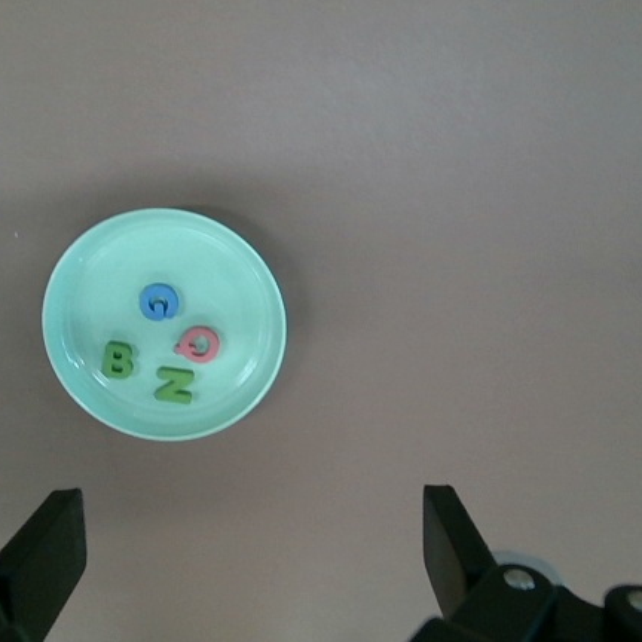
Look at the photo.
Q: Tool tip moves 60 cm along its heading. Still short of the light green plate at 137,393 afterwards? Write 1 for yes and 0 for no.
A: 0
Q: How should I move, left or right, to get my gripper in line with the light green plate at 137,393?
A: left
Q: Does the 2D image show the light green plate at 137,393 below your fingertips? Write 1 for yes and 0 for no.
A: 0
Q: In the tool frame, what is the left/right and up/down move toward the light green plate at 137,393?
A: 12.1 cm left, 7.2 cm down
